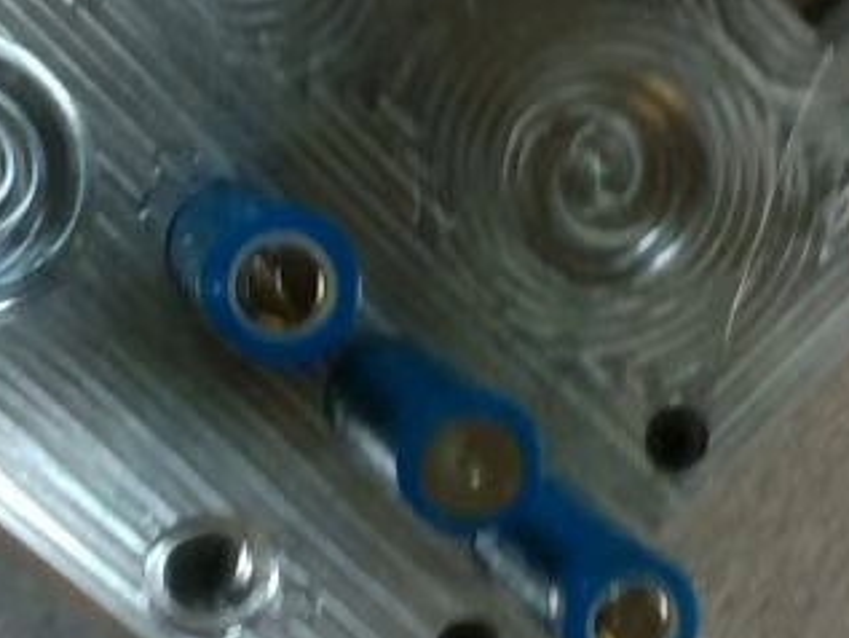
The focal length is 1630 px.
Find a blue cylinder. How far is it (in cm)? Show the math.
Pixel: (269, 269)
Opposite edges: (237, 349), (289, 206)
Span in the image = √((289 - 237)² + (349 - 206)²) = 152 px
Actual span ≈ 1.9 cm
Depth = focal length · actual span / span in the image = 1630 · 1.9 / 152 = 20.4 cm
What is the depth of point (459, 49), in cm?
22.7
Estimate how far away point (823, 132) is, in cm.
24.5
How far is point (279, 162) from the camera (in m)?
0.224
